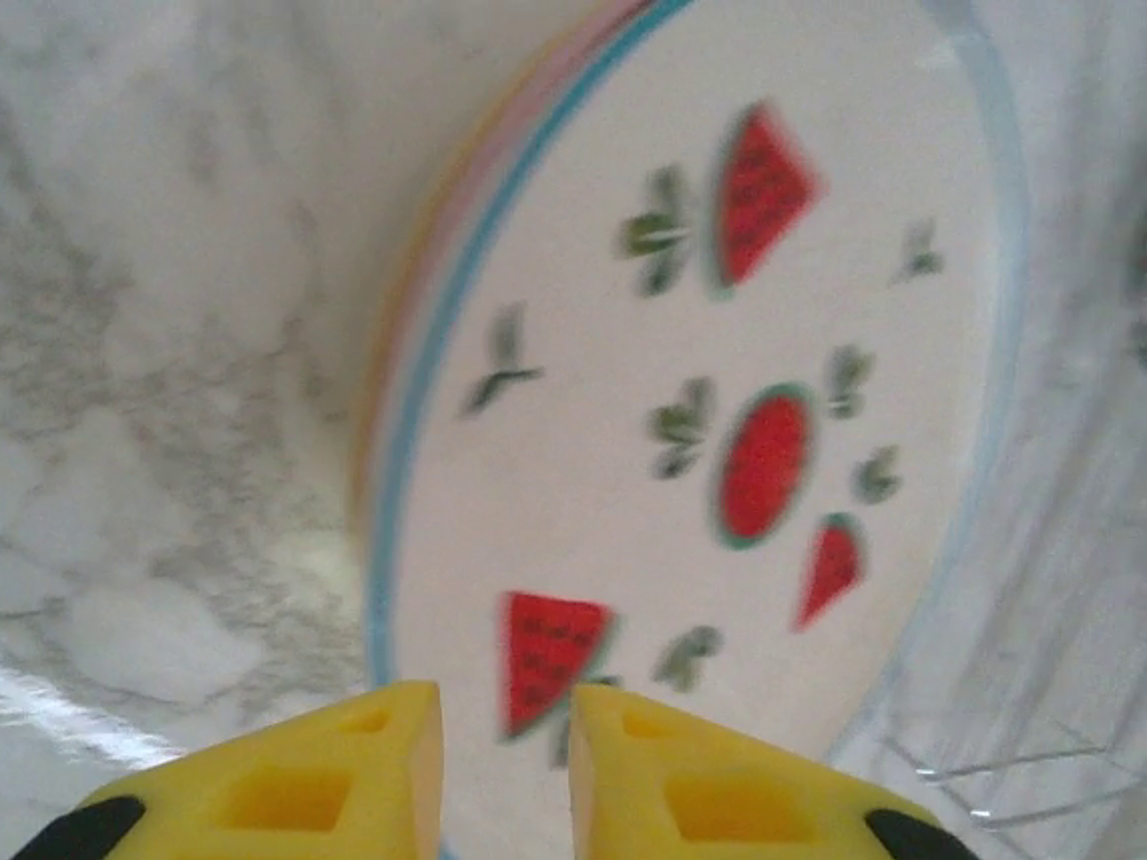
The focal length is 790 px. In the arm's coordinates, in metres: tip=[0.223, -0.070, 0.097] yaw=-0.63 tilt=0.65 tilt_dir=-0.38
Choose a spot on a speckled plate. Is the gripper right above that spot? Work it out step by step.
Speckled plate: pixel (698, 386)
Going straight down, the gripper lands at: (270, 508)
Offset right in the picture ≈ 0.078 m
Offset up in the picture ≈ 0.021 m
Picture right, in the arm's axes = (cos(yaw), sin(yaw)) = (cos(-0.63), sin(-0.63)) = (0.808, -0.589)
Picture up, in the arm's axes = (-sin(yaw), cos(yaw)) = (0.589, 0.808)
Move = offset right · picture right + offset up · picture up = 0.078 · (0.808, -0.589) + 0.021 · (0.589, 0.808) = (0.075, -0.029) m
New position = tip + move = (0.223, -0.070) + (0.075, -0.029) = (0.298, -0.099) m
Length of the move = √(0.075² + (-0.029)²) = 0.080 m
Lined up (within 0.02 m)? 0.080 ≥ 0.02, so no
